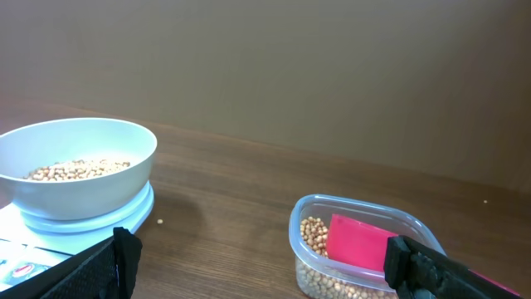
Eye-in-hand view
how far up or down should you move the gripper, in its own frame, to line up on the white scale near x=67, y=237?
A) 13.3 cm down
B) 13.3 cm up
A
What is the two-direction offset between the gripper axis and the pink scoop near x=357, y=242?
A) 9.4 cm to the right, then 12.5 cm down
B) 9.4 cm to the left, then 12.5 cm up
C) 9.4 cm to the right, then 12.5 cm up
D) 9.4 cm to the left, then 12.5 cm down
A
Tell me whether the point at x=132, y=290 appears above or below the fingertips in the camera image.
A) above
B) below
B
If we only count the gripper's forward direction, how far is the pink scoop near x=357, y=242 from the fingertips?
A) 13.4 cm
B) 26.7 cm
A
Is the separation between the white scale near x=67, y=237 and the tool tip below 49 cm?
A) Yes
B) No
A
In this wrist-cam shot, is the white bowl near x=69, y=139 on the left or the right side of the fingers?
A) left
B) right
A
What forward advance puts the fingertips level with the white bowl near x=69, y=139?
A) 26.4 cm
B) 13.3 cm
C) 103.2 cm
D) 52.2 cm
A
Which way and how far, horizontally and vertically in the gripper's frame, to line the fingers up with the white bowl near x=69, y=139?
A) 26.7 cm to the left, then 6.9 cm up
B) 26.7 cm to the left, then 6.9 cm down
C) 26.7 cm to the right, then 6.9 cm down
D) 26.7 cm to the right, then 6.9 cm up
B
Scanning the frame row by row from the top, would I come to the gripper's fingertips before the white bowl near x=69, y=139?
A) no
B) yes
A
